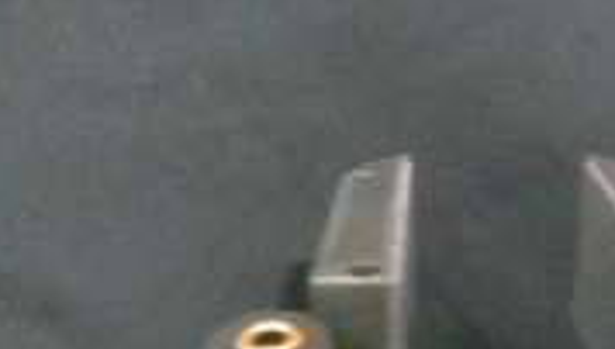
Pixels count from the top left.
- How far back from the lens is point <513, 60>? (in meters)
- 0.16 metres
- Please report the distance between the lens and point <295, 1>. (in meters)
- 0.17 metres
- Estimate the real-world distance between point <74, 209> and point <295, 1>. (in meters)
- 0.07 metres
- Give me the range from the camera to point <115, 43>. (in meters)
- 0.17 metres
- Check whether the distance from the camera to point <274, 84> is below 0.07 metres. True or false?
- false
